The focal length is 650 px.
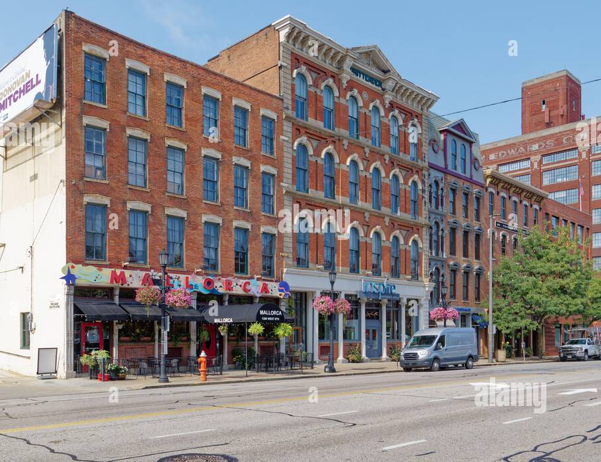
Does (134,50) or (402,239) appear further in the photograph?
(402,239)

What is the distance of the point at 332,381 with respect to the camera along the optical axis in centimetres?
2544

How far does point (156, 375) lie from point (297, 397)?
38.8 ft

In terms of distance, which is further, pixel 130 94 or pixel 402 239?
pixel 402 239

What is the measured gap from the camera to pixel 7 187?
102ft

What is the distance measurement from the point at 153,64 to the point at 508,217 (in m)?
36.0

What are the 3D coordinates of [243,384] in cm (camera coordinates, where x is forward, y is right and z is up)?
(2371, -210, -564)

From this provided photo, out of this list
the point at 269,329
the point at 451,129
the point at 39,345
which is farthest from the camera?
the point at 451,129

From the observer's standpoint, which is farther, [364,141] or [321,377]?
[364,141]

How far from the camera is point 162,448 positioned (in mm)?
9627

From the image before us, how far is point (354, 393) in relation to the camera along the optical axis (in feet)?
61.5

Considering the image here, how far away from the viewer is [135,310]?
27.1m

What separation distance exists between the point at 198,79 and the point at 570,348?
3492 centimetres

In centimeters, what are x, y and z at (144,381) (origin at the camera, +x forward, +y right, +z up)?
(2468, -594, -572)

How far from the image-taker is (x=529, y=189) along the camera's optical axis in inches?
2294

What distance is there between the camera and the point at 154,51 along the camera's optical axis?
99.9 feet

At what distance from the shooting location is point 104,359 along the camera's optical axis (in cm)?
2468

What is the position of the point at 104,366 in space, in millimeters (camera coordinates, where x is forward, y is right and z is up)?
(24564, -7436, -5126)

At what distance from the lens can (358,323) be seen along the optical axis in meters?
40.7

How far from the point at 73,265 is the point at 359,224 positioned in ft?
65.0

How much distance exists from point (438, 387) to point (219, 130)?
18.4 metres

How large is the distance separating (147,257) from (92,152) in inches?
201

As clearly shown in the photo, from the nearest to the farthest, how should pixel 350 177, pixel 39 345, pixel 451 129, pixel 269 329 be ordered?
1. pixel 39 345
2. pixel 269 329
3. pixel 350 177
4. pixel 451 129
